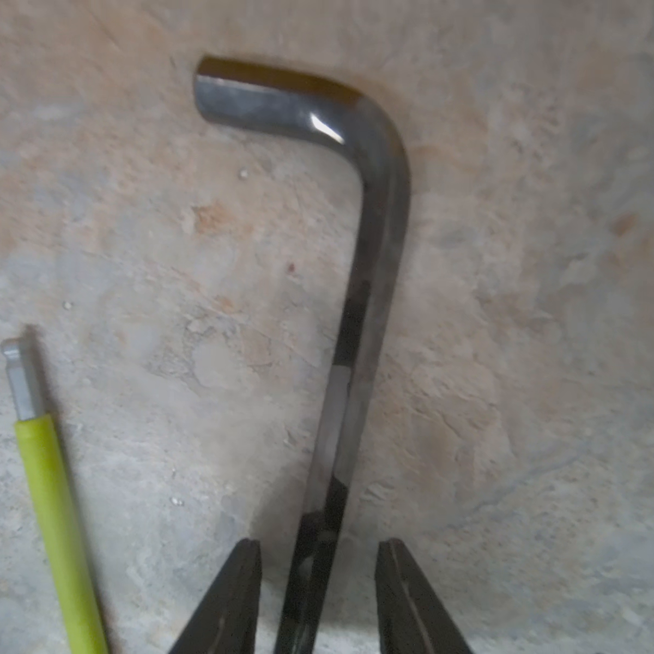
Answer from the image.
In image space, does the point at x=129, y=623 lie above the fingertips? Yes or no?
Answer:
No.
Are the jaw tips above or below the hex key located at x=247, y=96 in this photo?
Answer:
Below.
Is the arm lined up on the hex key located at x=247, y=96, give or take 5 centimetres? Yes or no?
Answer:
No.
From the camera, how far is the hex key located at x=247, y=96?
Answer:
7.7 centimetres.
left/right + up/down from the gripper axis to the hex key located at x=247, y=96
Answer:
Left by 1.6 centimetres, up by 9.6 centimetres.
